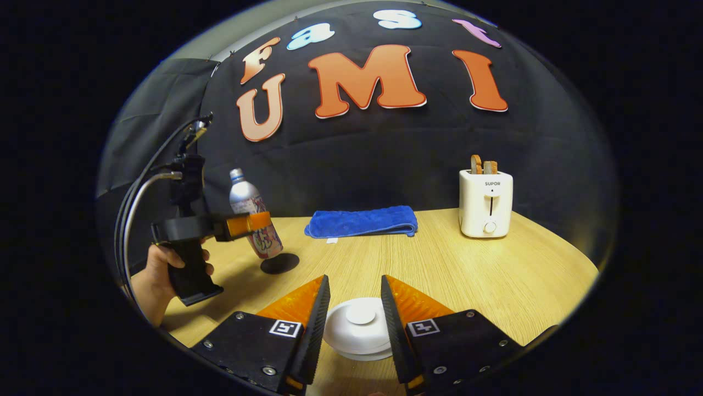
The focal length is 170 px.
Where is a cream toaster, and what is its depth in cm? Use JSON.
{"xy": [486, 204], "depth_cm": 29.4}
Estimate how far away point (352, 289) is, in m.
0.265
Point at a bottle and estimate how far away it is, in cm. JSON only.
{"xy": [247, 201], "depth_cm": 26.2}
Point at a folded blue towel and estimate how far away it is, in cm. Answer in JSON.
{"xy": [362, 221], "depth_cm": 52.5}
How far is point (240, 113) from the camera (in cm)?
60.0
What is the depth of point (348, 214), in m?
0.587
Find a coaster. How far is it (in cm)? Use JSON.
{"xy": [280, 263], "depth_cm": 37.0}
